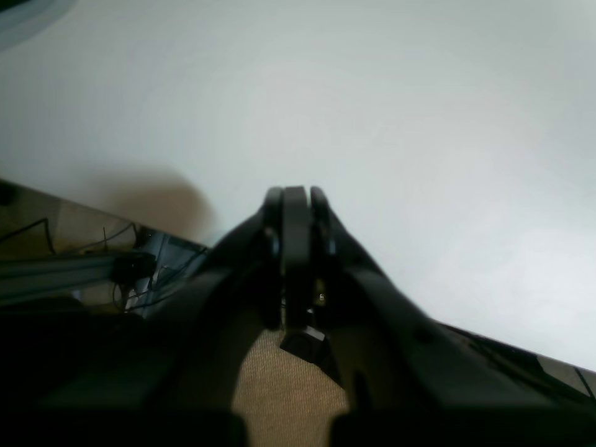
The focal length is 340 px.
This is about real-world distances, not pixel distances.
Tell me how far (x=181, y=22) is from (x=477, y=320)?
21.7cm

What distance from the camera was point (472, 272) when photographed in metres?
0.162

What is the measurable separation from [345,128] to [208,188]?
0.250 feet

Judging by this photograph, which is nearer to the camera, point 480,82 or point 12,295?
point 480,82

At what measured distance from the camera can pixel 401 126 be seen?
0.168 metres

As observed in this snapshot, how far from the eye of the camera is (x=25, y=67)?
190 mm

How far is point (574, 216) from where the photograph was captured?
0.526 feet

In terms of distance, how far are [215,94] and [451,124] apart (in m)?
0.121

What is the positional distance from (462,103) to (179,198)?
151mm

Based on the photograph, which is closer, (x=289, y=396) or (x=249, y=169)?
(x=249, y=169)

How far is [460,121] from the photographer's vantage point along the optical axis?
0.166m

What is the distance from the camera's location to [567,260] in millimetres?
160

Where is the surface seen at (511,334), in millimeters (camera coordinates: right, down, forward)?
(101, 52, 159)

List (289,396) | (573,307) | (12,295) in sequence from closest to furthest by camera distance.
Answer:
(573,307) → (12,295) → (289,396)

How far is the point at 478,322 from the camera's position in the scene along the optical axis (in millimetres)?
160

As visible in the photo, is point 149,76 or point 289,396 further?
point 289,396

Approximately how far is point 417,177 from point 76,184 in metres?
0.180

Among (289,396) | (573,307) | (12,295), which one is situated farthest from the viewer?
(289,396)

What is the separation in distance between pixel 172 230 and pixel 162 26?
11.2cm

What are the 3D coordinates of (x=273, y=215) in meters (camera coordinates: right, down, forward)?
(-0.007, -0.002, 0.098)

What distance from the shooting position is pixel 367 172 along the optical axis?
6.62 inches

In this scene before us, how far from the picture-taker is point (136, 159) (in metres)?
0.180

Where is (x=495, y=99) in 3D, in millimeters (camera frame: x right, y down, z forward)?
(96, -61, 166)
